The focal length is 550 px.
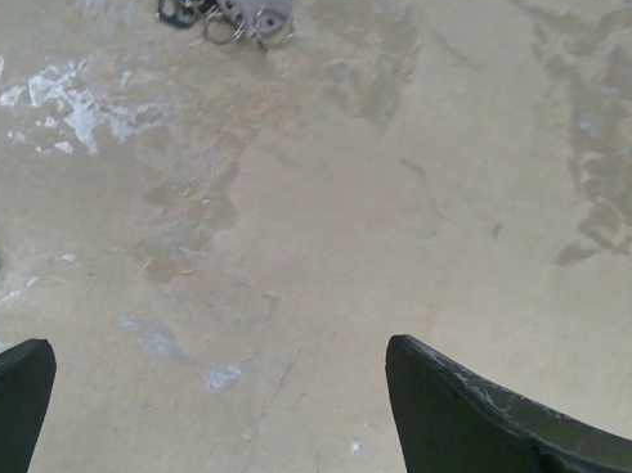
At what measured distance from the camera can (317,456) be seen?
0.967 feet

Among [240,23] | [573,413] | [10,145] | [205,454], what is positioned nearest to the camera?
[10,145]

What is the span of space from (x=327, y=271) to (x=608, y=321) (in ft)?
0.691

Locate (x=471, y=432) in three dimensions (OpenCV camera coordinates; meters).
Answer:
(0.026, 0.033, 0.096)

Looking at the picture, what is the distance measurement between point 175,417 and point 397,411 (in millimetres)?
159

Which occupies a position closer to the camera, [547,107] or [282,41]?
[282,41]

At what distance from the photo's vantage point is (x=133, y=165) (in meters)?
0.264

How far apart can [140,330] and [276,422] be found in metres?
0.086

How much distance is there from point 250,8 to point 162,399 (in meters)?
0.206

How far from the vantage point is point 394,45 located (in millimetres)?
335

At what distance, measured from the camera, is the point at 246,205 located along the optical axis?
288 mm

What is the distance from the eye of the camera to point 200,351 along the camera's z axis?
27.1 cm

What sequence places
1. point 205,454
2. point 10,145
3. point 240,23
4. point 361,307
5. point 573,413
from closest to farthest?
1. point 10,145
2. point 205,454
3. point 240,23
4. point 361,307
5. point 573,413

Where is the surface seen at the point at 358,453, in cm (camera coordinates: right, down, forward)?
(2.2, 11.9, 30.5)

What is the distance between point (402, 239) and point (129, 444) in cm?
18.4

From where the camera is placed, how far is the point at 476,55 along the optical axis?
0.360 m

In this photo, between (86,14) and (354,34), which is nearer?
(86,14)

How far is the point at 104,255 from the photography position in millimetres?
255

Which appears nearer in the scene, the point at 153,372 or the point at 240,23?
the point at 153,372

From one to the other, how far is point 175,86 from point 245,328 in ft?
0.421

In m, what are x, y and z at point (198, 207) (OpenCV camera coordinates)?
(-0.060, -0.015, 0.277)

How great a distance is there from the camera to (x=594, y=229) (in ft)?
1.289

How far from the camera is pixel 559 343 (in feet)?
1.223
